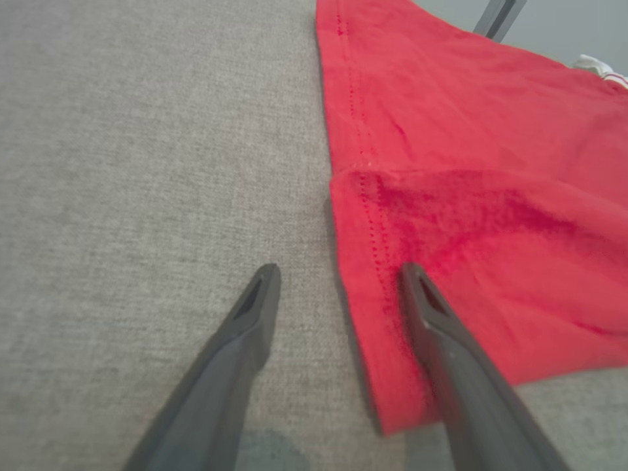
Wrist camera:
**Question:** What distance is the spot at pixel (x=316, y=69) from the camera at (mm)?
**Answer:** 162

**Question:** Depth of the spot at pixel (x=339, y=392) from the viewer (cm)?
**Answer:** 8.1

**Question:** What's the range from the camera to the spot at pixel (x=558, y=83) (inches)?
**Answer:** 8.2

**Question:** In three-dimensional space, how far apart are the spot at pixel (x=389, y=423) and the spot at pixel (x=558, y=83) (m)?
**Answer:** 0.256

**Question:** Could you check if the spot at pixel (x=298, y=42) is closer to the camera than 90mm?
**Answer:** no

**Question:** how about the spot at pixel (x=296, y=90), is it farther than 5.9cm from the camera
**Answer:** yes

